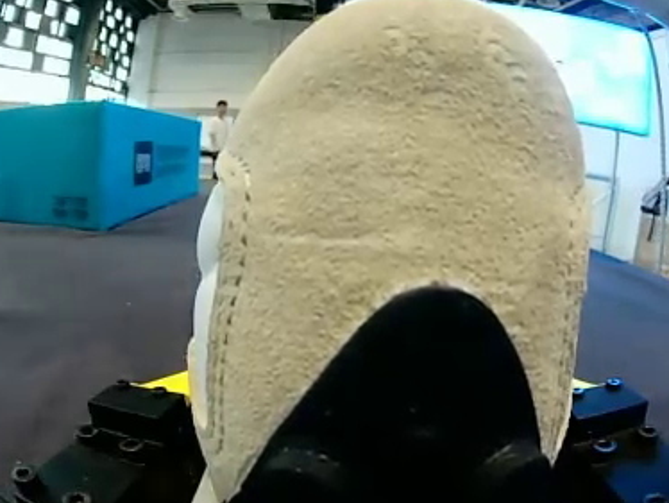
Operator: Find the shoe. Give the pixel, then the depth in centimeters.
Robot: x=401, y=196, 5.2 centimeters
